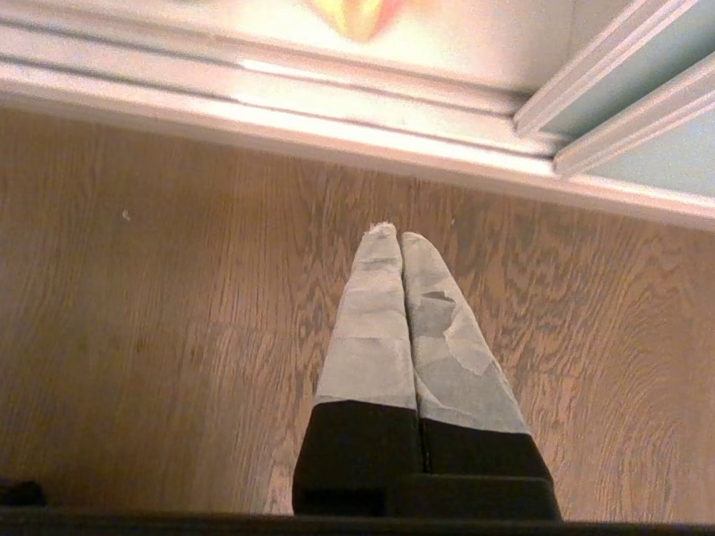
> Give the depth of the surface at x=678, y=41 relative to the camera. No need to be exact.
The range from the camera to the surface at x=678, y=41 is 0.34 m.
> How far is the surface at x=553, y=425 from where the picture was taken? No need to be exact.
The distance from the camera to the surface at x=553, y=425 is 0.60 m.
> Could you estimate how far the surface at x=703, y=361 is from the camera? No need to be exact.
The surface at x=703, y=361 is at a depth of 0.62 m.
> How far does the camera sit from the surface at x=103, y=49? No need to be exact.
The surface at x=103, y=49 is at a depth of 0.52 m.
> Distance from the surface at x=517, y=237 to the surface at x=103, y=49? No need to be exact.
The segment joining the surface at x=103, y=49 and the surface at x=517, y=237 has a length of 0.53 m.
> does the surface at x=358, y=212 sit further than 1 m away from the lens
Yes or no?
No
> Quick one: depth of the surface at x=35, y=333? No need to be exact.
Relative to the camera, the surface at x=35, y=333 sits at a depth of 0.55 m.
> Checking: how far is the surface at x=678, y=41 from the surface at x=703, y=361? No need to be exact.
A string stretched from the surface at x=678, y=41 to the surface at x=703, y=361 would measure 0.46 m.
